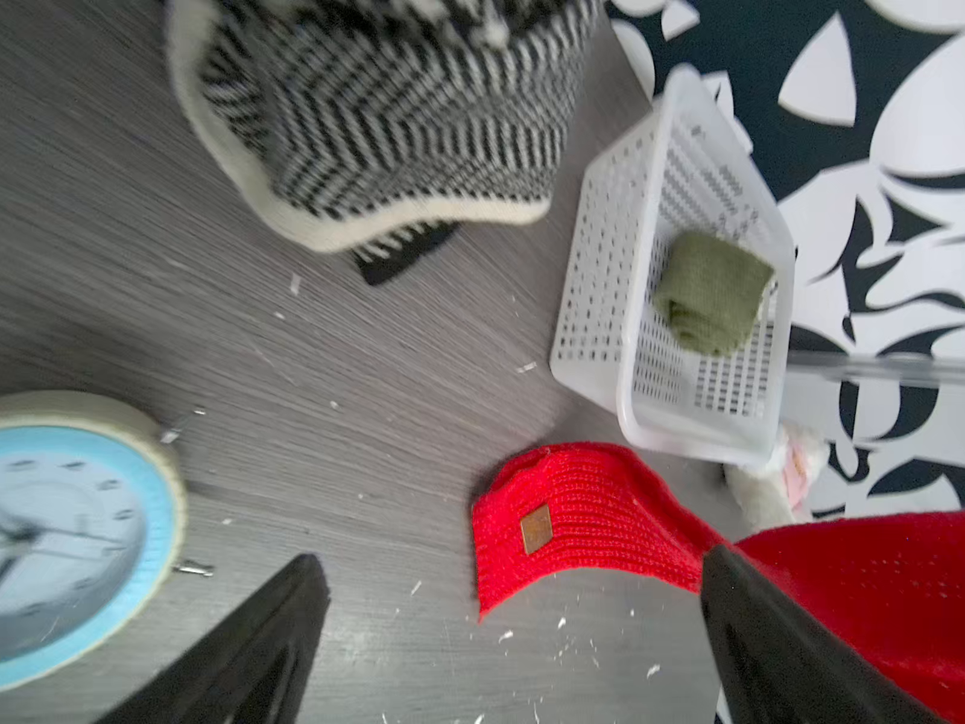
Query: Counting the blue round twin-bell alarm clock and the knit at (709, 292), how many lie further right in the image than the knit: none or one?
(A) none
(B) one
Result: A
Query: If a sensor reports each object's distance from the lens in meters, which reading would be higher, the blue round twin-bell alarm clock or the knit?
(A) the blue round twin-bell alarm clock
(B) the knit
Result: B
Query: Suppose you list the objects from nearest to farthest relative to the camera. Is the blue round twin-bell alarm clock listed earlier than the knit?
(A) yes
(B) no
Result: A
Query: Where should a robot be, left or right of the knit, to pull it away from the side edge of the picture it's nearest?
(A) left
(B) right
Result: A
